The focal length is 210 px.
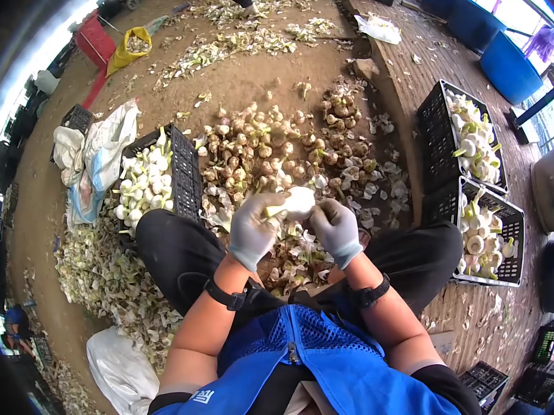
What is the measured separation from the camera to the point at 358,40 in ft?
3.461

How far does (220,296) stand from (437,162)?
79.9 centimetres

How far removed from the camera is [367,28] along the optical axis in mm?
880

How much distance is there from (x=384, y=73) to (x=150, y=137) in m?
1.154

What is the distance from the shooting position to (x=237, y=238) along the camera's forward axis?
0.332m

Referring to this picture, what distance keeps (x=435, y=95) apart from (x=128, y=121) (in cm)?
148.4

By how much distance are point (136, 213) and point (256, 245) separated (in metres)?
0.531

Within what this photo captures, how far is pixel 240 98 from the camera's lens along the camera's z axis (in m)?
0.953

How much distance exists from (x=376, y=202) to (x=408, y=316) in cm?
56.5

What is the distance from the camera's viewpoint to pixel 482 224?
42.8cm

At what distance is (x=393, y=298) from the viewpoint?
0.306 meters

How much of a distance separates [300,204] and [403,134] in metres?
0.732

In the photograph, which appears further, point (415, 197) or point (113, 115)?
point (113, 115)

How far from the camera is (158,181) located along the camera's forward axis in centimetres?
63.8

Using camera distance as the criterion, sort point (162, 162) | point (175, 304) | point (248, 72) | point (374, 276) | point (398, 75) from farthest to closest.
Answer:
point (248, 72) → point (398, 75) → point (162, 162) → point (175, 304) → point (374, 276)

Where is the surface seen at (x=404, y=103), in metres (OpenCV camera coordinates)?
(0.586, -0.495, 0.775)

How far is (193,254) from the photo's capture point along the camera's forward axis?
0.414 metres

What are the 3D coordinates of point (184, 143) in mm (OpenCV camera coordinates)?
(-385, -260, 789)

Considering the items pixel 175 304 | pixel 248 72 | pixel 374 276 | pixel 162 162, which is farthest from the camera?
pixel 248 72

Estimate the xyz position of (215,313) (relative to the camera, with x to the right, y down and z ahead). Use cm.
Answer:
(-10.6, 17.7, 31.7)

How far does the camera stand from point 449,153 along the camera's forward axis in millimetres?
527

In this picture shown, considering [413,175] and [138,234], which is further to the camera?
[413,175]

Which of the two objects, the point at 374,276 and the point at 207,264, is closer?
the point at 374,276
